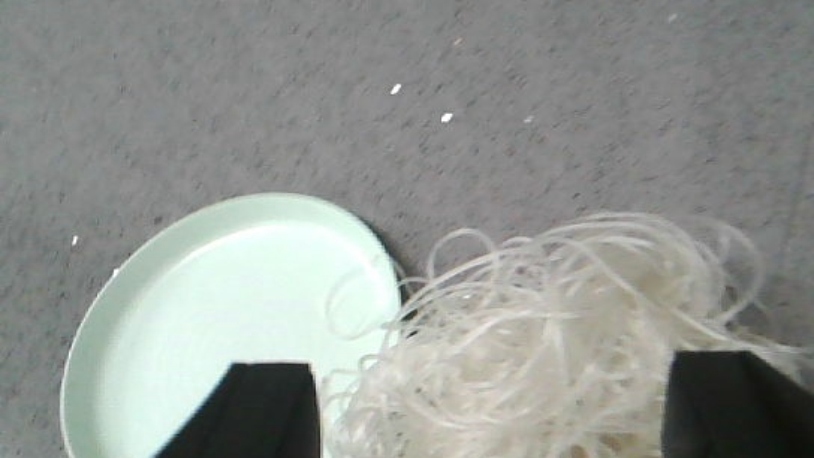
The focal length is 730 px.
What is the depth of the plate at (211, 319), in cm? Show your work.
Actual size ≈ 18.3 cm
Edge pixels: (61, 387), (393, 267)
Size in pixels = √((393 − 61)² + (387 − 267)²) = 353 px
Distance = focal length × actual size / size in pixels = 730 × 18.3 / 353 = 37.8 cm
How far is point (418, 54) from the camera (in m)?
0.50
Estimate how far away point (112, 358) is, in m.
0.41
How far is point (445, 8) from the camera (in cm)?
52.3
